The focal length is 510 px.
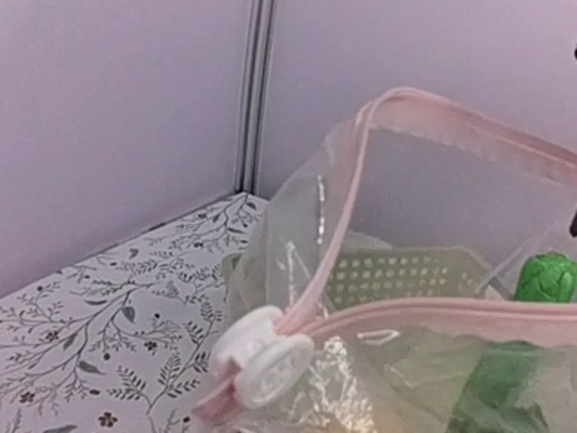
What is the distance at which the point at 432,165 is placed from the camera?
743 mm

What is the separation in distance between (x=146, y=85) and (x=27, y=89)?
7.41 inches

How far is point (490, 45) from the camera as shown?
2.115 feet

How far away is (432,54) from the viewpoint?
0.694 m

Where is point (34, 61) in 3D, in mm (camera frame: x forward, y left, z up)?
(494, 283, 166)

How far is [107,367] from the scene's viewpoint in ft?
1.483

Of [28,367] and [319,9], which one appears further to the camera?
[319,9]

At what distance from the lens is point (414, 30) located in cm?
69.6

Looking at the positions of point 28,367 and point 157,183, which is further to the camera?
point 157,183

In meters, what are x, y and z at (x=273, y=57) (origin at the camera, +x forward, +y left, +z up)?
(0.832, 0.029, 0.270)

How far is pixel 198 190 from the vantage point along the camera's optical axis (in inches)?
32.47

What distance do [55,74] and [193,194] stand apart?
0.340 m

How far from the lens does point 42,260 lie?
0.583 meters

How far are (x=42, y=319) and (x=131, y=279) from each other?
12.7 cm

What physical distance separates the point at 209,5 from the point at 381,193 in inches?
15.65

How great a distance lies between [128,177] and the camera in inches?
26.75

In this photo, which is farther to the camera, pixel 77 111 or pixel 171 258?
pixel 171 258

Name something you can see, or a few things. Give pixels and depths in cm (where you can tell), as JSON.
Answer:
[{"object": "pink zipper", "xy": [473, 319]}, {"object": "white slider", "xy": [258, 355]}, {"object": "cucumber", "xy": [545, 278], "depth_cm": 21.1}]
